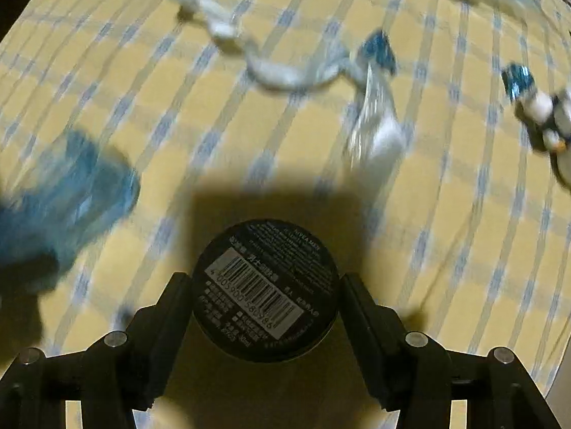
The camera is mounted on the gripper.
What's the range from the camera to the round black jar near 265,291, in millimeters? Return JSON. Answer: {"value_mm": 100}
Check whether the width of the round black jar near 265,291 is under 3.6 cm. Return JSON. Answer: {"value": false}
